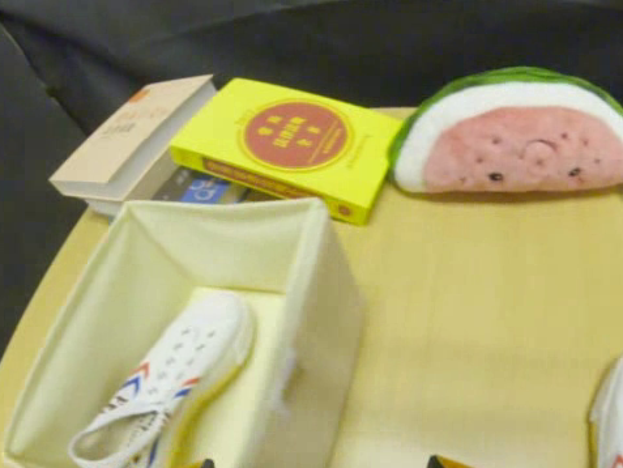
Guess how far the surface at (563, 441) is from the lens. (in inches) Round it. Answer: 10 in
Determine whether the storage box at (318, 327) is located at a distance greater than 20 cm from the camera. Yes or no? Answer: yes
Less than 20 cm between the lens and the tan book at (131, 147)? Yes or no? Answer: no
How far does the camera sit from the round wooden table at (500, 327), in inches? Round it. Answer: 13 in
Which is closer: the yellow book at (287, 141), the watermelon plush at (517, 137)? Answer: the watermelon plush
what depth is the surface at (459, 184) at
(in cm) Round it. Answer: 42 cm
